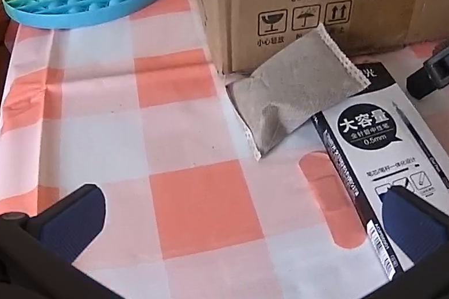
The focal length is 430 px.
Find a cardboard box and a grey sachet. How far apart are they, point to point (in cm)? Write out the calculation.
Cardboard box: at (341, 1), depth ≈ 29.0 cm
Grey sachet: at (289, 93), depth ≈ 26.1 cm
Offset across the image ≈ 7.5 cm
Depth offset = 29.0 − 26.1 = 2.9 cm
Total distance = √(offset across the image² + depth offset²) = √(7.5² + 2.9²) = 8.0 cm
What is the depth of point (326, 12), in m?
0.29
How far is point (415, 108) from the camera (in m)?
0.29
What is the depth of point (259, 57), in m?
0.30
